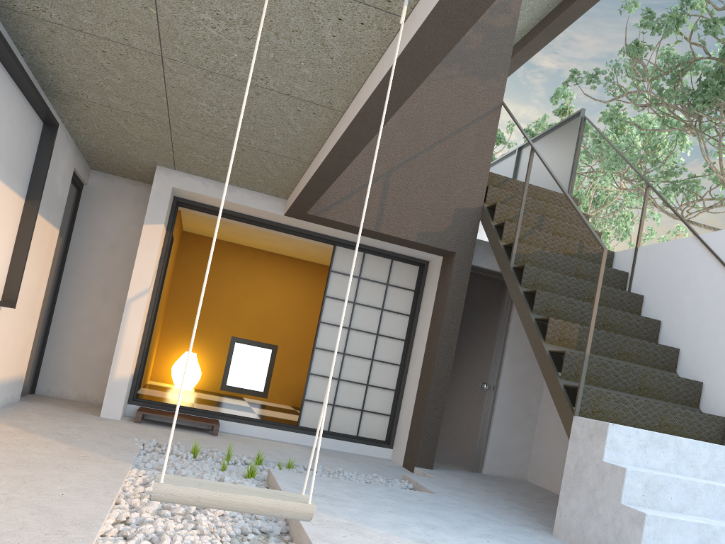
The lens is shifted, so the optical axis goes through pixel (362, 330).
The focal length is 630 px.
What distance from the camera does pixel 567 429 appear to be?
3.83m

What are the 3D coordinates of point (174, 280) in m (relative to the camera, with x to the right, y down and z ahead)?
(-2.53, -0.69, 8.42)

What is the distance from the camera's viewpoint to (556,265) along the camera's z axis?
17.0 ft

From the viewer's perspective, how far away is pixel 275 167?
4735 millimetres

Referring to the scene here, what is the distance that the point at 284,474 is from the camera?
4.00 m

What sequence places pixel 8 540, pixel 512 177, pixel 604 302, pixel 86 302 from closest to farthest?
pixel 8 540 < pixel 604 302 < pixel 86 302 < pixel 512 177

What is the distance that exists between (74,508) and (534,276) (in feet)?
11.8

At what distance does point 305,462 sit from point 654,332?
9.58 feet

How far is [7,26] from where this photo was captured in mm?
3234

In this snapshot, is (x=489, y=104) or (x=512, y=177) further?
(x=512, y=177)

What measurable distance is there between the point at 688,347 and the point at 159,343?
635 centimetres

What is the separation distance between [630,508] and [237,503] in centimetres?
226

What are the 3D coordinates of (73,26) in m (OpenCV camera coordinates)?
(-1.42, -1.50, 3.08)

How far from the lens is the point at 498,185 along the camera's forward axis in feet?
20.1

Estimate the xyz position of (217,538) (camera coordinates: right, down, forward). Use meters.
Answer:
(-0.63, 0.90, 2.71)

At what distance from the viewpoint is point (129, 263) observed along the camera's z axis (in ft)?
19.9

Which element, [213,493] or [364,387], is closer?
[213,493]

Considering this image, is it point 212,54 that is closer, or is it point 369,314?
point 212,54

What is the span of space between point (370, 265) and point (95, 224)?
2.69 metres

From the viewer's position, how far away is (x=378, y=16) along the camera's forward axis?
2.47 meters

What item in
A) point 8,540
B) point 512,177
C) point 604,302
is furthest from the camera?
point 512,177

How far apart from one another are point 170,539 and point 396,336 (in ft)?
13.5

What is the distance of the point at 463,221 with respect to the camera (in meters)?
5.75
